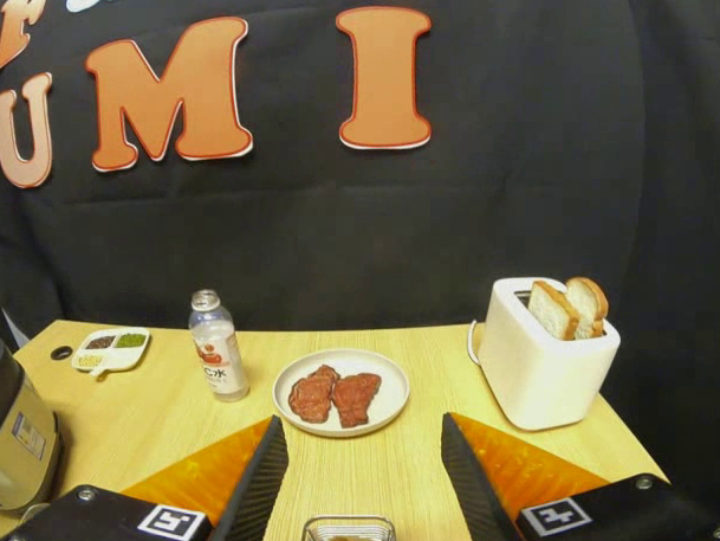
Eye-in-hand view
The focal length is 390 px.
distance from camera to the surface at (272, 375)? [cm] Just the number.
59.3
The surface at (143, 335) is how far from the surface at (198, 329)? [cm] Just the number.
30.8
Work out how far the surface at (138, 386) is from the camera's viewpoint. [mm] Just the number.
544
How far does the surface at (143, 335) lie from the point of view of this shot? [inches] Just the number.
26.8
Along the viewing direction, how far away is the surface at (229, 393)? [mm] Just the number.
518
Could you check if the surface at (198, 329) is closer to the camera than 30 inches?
yes
